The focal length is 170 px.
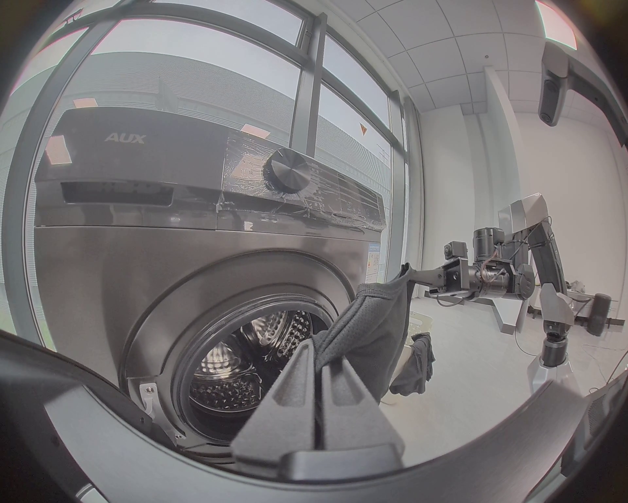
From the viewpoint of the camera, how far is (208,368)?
407 millimetres

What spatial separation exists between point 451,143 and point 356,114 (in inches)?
61.56

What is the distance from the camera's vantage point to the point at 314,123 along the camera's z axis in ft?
2.87

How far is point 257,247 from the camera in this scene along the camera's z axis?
199 mm

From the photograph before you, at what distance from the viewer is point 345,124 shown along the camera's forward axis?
1.27 m

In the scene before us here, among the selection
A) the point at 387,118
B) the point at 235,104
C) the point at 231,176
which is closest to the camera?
the point at 231,176

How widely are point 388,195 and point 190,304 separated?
6.940ft

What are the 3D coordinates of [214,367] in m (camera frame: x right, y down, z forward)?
(-0.312, 0.365, 0.421)

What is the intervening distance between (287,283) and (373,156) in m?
1.83

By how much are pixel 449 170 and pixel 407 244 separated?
1228 millimetres

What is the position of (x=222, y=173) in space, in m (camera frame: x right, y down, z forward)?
(-0.095, -0.081, 0.154)

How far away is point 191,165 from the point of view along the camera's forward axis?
0.434 feet

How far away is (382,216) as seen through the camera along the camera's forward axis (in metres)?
0.40

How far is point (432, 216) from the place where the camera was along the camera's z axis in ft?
6.53

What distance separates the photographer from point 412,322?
2.762ft

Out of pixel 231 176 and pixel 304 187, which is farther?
pixel 304 187

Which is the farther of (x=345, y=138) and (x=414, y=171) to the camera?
(x=414, y=171)

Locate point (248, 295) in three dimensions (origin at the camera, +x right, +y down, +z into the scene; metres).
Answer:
(-0.085, 0.057, 0.210)

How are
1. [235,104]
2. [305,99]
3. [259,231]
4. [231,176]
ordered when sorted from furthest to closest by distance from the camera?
[305,99]
[235,104]
[259,231]
[231,176]

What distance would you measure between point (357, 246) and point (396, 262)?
72.93 inches

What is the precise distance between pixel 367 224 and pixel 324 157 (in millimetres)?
1009

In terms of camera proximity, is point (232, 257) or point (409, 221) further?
point (409, 221)

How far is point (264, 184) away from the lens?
18.7cm
